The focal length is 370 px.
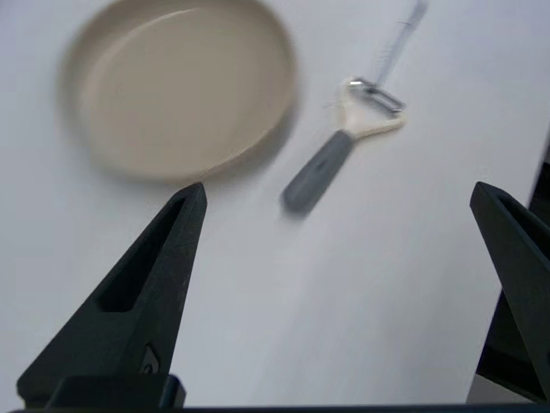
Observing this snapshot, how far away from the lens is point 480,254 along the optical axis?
11.15 inches

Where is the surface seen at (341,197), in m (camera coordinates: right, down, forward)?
(0.058, -0.008, 0.315)

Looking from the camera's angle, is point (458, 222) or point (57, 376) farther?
point (458, 222)

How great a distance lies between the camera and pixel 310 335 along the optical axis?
0.281 metres

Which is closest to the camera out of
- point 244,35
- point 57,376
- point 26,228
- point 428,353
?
point 57,376

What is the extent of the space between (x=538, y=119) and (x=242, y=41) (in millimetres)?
294

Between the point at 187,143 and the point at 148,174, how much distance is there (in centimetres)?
4.4

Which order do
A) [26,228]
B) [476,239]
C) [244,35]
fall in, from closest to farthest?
[476,239] → [26,228] → [244,35]

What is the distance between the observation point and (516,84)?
0.332m

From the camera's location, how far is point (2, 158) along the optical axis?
0.364 meters

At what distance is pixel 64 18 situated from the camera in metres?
0.417

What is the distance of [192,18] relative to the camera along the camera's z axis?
0.389 m

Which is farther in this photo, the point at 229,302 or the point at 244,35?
the point at 244,35

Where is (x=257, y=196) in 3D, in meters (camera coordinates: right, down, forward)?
(-0.014, -0.009, 0.324)

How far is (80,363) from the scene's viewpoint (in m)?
0.067

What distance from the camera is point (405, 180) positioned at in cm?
31.2

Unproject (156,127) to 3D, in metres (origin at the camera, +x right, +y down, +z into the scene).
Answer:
(-0.106, -0.071, 0.349)

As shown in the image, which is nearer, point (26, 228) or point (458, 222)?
point (458, 222)

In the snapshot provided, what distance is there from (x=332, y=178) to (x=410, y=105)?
0.109 m

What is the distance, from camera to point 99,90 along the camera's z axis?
36.4cm

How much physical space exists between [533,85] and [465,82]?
0.216 ft

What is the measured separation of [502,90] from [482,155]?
0.245 ft

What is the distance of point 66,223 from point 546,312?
0.352m
